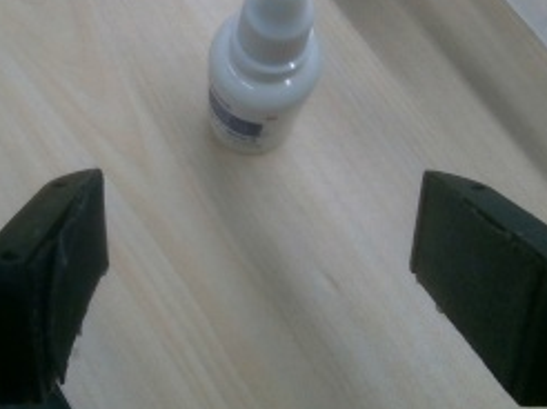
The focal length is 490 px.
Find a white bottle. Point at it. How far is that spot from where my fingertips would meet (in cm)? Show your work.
Where the fingertips would meet: pixel (253, 194), depth ≈ 11.2 cm
White bottle: pixel (263, 50), depth ≈ 11.1 cm
Ahead = object depth - fingertip depth = 11.1 - 11.2 = -0.1 cm
Right of the fingertips ≈ 0.2 cm
Down from the fingertips ≈ -3.3 cm
Total distance = sqrt(ahead^2 + right^2 + down^2) = sqrt((-0.1)^2 + 0.2^2 + (-3.3)^2) = 3.3 cm
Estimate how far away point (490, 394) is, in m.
0.158
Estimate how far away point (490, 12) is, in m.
0.188
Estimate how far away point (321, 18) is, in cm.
18.6
